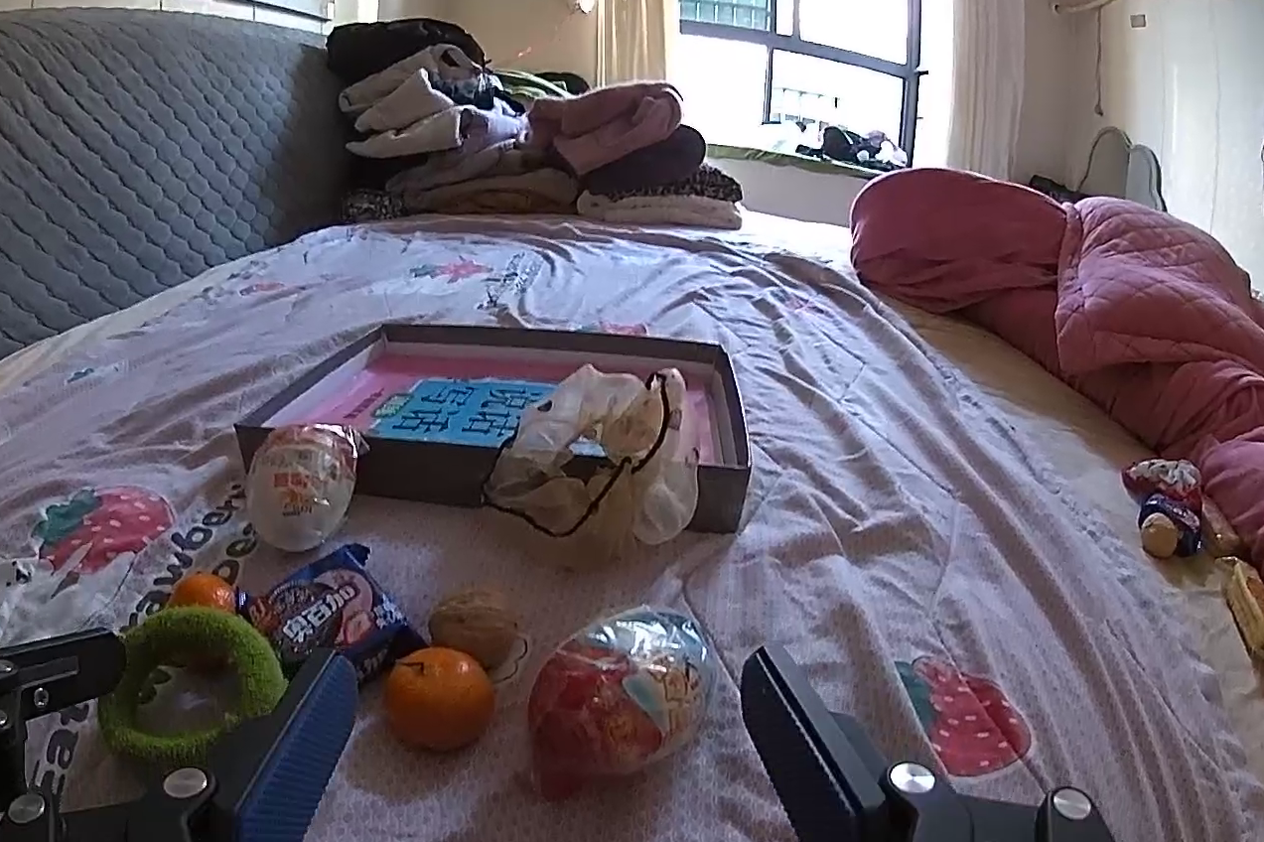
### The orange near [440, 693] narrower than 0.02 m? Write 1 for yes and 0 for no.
0

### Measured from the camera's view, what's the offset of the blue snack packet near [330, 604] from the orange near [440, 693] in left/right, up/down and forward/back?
0.051 m left, then 0.022 m up, then 0.036 m forward

